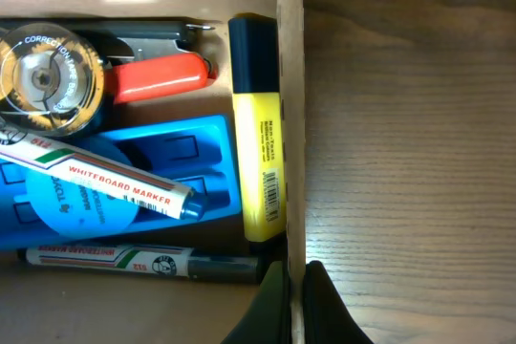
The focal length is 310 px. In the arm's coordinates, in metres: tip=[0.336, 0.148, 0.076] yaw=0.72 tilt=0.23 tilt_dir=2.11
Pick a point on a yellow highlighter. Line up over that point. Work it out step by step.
Yellow highlighter: at (253, 46)
Going straight down, the gripper lands at: (295, 200)
Gap right in the image ≈ -0.019 m
Gap up in the image ≈ 0.080 m
Image right, in the arm's axes = (cos(yaw), sin(yaw)) = (cos(0.72), sin(0.72)) = (0.752, 0.659)
Image up, in the arm's axes = (-sin(yaw), cos(yaw)) = (-0.659, 0.752)
Move = gap right · image right + gap up · image up = -0.019 · (0.752, 0.659) + 0.080 · (-0.659, 0.752) = (-0.067, 0.048) m
New position = tip + move = (0.336, 0.148) + (-0.067, 0.048) = (0.269, 0.196) m
Length of the move = √((-0.067)² + 0.048²) = 0.082 m
Lined up already (within 0.02 m)? 0.082 ≥ 0.02, so no
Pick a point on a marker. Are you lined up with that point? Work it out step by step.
Marker: at (152, 259)
Going straight down, the gripper lands at: (295, 200)
Gap right in the image ≈ -0.074 m
Gap up in the image ≈ -0.023 m
Image right, in the arm's axes = (cos(yaw), sin(yaw)) = (cos(0.72), sin(0.72)) = (0.752, 0.659)
Image up, in the arm's axes = (-sin(yaw), cos(yaw)) = (-0.659, 0.752)
Move = gap right · image right + gap up · image up = -0.074 · (0.752, 0.659) + (-0.023) · (-0.659, 0.752) = (-0.040, -0.066) m
New position = tip + move = (0.336, 0.148) + (-0.040, -0.066) = (0.296, 0.082) m
Length of the move = √((-0.040)² + (-0.066)²) = 0.077 m
Lined up (within 0.02 m)? 0.077 ≥ 0.02, so no
